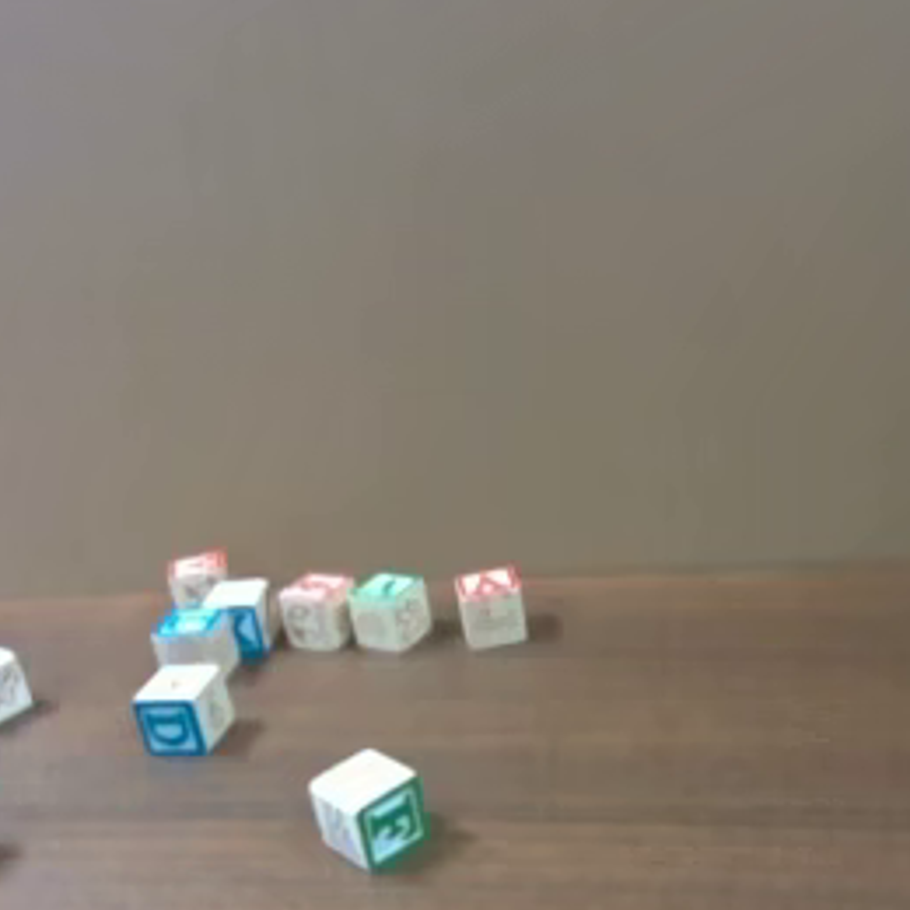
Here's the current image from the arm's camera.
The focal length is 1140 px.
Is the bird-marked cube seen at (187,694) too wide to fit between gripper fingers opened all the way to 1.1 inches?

Yep.

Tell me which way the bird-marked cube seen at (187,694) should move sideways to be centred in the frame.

right

